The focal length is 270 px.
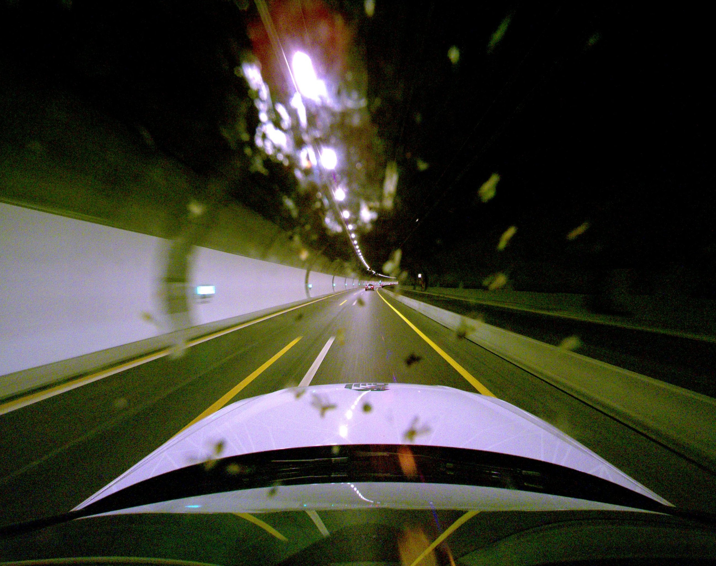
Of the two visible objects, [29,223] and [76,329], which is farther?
[76,329]

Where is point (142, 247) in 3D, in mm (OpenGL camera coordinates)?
(-6403, 973, -7787)

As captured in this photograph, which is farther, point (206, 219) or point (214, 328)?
point (206, 219)

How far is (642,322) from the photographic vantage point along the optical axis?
29.2ft

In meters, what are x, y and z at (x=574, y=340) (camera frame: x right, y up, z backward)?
(5.40, -1.48, -6.85)

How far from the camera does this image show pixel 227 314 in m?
12.3

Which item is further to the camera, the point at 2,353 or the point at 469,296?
the point at 469,296

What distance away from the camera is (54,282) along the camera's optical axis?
5.69 metres

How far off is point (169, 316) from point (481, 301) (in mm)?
19148

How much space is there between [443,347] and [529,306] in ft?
38.9

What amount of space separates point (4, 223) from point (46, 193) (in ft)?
2.78

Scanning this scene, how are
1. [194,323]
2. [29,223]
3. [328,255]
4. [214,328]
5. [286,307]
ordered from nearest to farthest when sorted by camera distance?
[29,223], [214,328], [194,323], [286,307], [328,255]

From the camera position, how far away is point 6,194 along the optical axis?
4706mm

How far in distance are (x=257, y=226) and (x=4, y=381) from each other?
10.3m

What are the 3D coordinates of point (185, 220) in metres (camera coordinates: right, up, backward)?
(-5.95, 1.99, -8.97)

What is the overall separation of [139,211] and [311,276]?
24.3 metres

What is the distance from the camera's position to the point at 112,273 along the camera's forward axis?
699 cm

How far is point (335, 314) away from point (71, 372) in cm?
948

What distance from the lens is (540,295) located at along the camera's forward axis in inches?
612

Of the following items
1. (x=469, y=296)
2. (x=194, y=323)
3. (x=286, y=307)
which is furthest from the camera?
(x=469, y=296)

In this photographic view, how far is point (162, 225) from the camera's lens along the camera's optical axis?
8.22 m

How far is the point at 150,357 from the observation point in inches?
228

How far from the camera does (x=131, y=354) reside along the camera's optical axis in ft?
19.5
